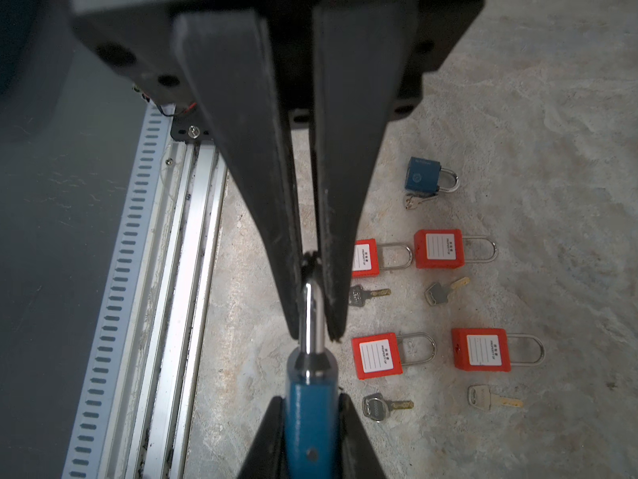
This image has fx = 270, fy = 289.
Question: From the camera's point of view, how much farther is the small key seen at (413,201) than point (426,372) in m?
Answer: About 0.05 meters.

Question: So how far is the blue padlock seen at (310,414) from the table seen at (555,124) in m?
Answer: I get 0.46 meters.

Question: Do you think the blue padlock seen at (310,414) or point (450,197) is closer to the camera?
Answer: The blue padlock seen at (310,414) is nearer.

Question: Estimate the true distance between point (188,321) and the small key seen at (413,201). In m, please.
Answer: Roughly 0.30 meters.

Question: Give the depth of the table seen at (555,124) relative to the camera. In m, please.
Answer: It's roughly 0.37 meters from the lens.

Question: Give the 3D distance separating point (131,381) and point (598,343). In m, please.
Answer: Best guess: 0.51 meters.

